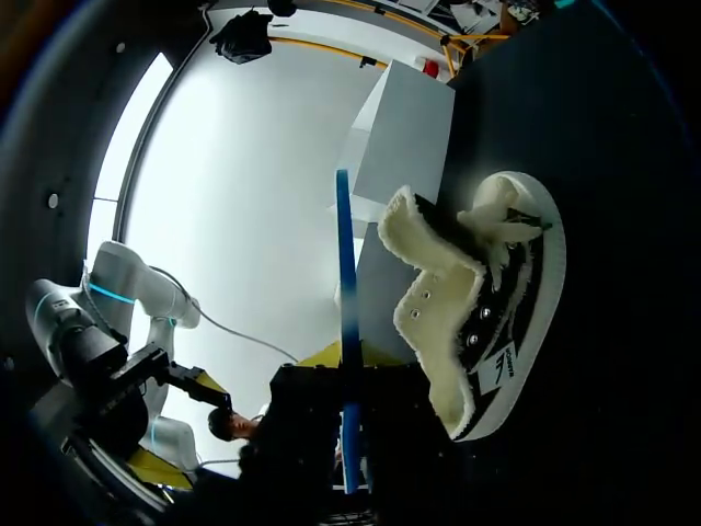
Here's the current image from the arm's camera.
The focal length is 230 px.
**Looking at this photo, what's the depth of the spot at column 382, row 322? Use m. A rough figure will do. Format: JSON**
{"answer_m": 0.46}

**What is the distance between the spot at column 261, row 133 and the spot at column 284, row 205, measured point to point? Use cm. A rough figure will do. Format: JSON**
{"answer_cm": 57}

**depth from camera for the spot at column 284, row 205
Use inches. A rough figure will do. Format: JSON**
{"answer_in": 57}

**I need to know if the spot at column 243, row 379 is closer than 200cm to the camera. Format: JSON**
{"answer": true}

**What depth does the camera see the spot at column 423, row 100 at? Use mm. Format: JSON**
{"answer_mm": 325}

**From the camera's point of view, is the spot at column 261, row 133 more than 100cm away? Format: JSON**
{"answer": true}

